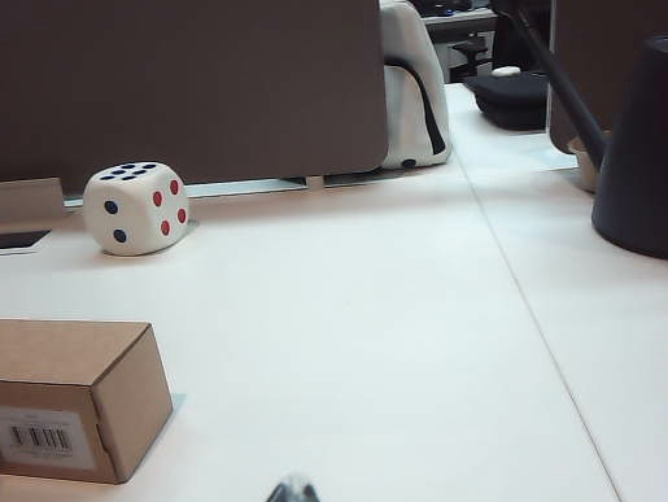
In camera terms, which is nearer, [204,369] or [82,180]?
[204,369]

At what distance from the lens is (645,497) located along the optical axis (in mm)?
287

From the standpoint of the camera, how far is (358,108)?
0.722 m

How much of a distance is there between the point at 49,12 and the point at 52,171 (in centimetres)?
19.9

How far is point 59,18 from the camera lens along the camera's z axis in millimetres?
688

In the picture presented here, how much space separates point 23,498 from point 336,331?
22.7cm

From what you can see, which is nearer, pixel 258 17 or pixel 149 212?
pixel 149 212

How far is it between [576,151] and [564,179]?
0.050m

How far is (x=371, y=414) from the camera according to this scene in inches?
14.36

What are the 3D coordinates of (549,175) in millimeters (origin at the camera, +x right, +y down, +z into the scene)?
(273, -95, 743)

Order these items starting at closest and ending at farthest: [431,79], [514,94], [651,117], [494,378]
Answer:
[494,378] < [651,117] < [431,79] < [514,94]

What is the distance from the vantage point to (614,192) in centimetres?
54.3

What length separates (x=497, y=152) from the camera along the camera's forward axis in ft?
2.824

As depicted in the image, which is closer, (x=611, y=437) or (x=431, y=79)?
(x=611, y=437)

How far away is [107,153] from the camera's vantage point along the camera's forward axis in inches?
30.10

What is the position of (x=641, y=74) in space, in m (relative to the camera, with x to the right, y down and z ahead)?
(0.265, -0.152, 0.505)

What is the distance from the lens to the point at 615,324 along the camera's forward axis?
42.7cm

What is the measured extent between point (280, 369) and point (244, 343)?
5.1cm

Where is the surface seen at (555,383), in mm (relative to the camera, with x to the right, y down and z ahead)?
(142, 85, 373)

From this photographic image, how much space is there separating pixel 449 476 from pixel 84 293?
0.398 meters

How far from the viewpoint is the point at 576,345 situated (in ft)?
1.339

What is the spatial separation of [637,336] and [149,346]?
0.329 meters

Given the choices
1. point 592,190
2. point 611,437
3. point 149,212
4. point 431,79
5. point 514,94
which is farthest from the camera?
point 514,94
